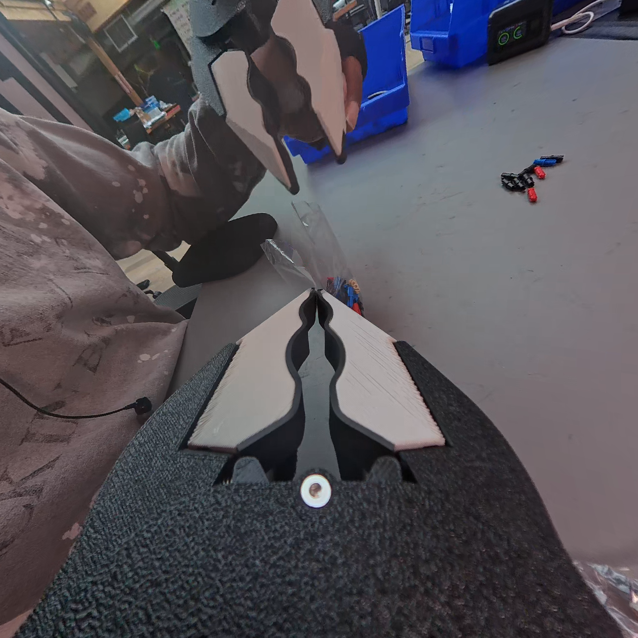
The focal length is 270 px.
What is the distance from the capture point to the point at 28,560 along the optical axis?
0.166m

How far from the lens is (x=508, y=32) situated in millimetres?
383

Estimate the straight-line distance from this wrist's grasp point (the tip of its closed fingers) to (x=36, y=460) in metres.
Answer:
0.215

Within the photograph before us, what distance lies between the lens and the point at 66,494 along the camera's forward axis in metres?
0.179

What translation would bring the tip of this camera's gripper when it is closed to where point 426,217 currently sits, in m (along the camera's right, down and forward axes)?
(0.106, -0.086, 0.112)

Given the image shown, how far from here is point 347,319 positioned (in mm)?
108

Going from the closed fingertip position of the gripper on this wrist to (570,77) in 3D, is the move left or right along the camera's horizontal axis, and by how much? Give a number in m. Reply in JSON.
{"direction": "right", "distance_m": 0.286}

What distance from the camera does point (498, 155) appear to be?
10.85 inches

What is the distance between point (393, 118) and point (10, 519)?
0.580 m

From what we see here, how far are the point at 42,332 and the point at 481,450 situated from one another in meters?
0.279

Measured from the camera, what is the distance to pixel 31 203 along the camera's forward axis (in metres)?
0.238

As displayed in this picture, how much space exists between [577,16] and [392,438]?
0.625 meters

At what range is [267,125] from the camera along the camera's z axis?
0.155 metres

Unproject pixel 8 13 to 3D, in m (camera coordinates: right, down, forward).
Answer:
(-4.423, -4.356, 3.812)

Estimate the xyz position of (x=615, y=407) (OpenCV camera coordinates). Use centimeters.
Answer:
(13.8, 4.1, 12.4)

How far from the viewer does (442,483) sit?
0.057 m

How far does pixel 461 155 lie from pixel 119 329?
408 mm

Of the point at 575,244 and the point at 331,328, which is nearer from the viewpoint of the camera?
the point at 331,328

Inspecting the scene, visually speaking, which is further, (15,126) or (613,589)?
(15,126)

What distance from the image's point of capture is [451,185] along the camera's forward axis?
27.9 centimetres

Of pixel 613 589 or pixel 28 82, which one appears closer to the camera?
pixel 613 589

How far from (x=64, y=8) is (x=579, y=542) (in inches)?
309.96

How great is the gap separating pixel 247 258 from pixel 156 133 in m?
4.656

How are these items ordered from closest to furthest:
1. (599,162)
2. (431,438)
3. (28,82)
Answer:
1. (431,438)
2. (599,162)
3. (28,82)

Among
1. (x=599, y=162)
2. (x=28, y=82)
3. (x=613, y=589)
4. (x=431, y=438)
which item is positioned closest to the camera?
(x=431, y=438)

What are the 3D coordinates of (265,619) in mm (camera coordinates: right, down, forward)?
(-8, 42, 38)

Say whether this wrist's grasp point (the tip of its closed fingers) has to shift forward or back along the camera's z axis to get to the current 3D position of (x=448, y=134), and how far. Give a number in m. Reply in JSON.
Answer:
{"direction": "forward", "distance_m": 0.195}
